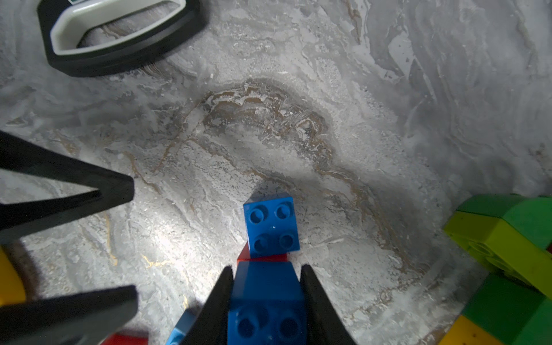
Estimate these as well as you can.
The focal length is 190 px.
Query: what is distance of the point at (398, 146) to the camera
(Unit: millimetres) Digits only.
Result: 144
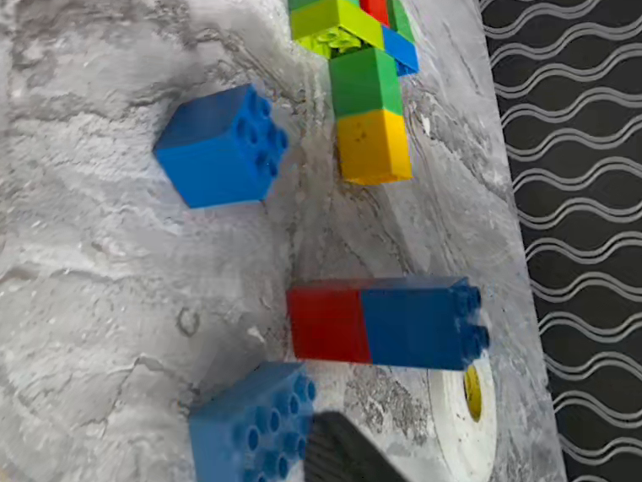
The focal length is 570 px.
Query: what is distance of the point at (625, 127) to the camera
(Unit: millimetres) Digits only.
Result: 825
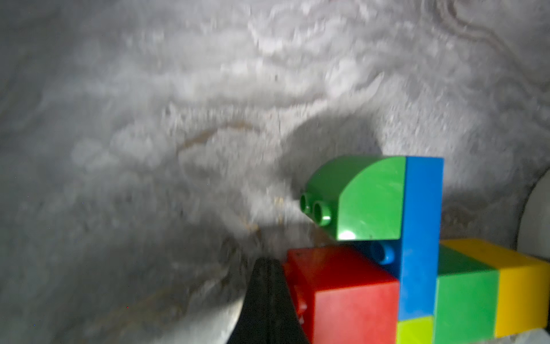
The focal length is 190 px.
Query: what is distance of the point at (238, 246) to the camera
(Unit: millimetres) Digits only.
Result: 92
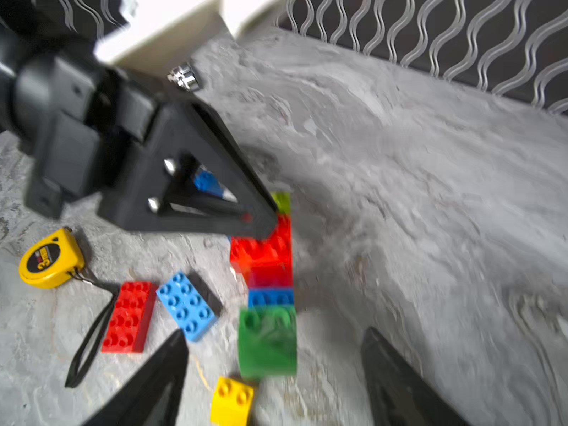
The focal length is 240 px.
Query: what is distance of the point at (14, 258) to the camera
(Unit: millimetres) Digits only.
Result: 297
